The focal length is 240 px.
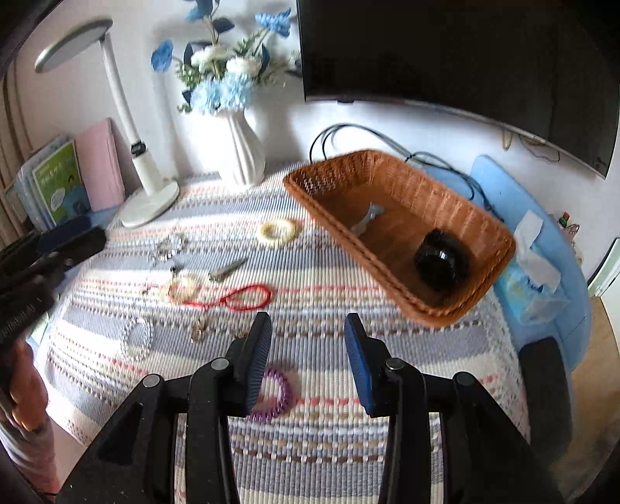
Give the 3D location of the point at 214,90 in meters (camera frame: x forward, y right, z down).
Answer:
(0.277, -0.144, -0.256)

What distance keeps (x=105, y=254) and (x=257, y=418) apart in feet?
1.429

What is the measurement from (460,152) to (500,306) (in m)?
0.392

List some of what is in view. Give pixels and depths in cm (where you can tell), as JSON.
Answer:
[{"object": "white desk lamp", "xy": [149, 194], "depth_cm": 45.5}, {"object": "purple spiral hair tie", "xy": [277, 396]}, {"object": "wicker basket", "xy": [457, 209], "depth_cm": 27.8}, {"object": "grey hair clip", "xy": [368, 219], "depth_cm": 30.5}, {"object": "pale beaded bracelet", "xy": [185, 288]}, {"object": "white bead bracelet", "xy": [136, 339]}]

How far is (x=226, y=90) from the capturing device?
0.280 m

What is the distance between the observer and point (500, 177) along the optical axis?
32.7cm

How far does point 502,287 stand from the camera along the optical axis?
8.89 inches

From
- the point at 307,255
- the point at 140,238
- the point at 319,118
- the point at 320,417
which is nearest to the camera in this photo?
the point at 320,417

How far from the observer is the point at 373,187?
38.6cm

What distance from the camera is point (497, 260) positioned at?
0.635ft

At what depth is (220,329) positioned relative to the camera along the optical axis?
0.246 m

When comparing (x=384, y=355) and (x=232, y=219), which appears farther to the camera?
(x=232, y=219)

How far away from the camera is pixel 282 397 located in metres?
0.191

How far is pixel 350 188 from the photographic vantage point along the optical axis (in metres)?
0.383

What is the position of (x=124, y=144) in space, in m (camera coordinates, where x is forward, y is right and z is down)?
(0.434, -0.487, -0.300)

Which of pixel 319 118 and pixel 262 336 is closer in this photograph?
pixel 262 336

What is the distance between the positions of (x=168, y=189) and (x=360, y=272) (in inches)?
17.88

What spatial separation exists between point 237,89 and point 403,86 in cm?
25.4
